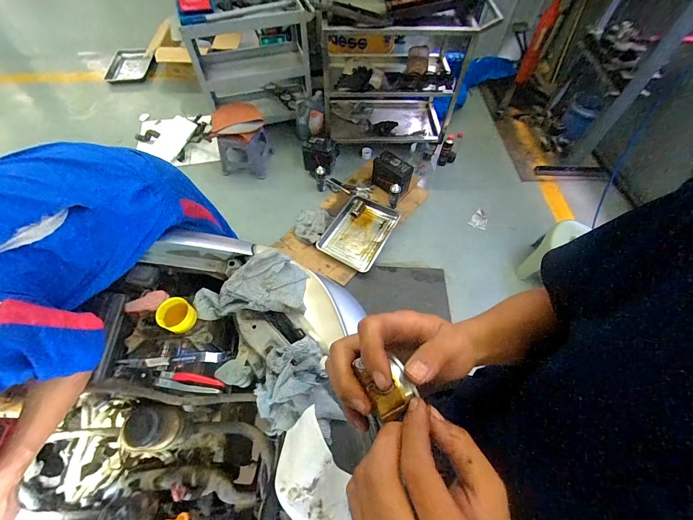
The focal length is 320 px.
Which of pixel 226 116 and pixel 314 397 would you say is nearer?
pixel 314 397

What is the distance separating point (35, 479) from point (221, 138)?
177.1 cm

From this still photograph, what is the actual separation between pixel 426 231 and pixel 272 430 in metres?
1.601

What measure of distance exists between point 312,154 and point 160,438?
1.832 metres

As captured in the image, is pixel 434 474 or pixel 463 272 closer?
pixel 434 474

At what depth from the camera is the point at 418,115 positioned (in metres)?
2.452

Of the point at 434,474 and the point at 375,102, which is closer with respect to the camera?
the point at 434,474

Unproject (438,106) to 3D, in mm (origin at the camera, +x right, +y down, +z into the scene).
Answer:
(732, -1222, 2534)

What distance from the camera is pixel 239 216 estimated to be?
1995 mm

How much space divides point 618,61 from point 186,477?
9.429 ft

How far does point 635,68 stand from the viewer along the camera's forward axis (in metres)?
1.790

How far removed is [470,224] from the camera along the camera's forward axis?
6.820 ft

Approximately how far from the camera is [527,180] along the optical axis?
2.392 m

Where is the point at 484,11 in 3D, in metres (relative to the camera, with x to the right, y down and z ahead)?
(0.862, -1.555, 1.992)

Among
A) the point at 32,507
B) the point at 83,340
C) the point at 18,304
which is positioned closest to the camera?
the point at 18,304

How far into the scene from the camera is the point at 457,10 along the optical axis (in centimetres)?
178.8

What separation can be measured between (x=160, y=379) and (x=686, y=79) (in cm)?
268.2

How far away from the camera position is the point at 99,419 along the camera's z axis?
82.1 cm

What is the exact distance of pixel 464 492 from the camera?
21.4cm

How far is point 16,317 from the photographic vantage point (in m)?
0.439

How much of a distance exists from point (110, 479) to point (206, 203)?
0.725 m

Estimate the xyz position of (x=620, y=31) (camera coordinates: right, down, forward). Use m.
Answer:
(1.620, -1.351, 1.881)

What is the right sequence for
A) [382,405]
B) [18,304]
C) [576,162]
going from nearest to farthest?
[382,405] < [18,304] < [576,162]
